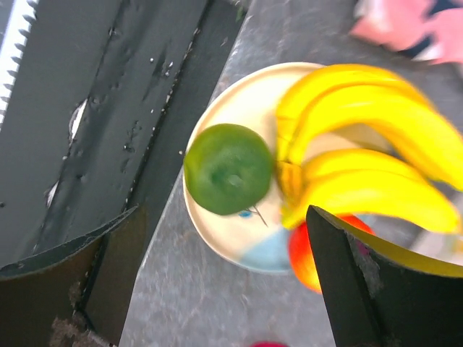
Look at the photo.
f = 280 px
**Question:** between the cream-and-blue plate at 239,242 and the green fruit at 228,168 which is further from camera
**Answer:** The cream-and-blue plate.

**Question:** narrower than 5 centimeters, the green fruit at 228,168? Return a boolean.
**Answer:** False

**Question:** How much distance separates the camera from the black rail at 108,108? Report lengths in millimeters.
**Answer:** Approximately 239 millimeters.

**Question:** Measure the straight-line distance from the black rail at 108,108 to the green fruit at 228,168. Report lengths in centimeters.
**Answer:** Approximately 11.8 centimeters.

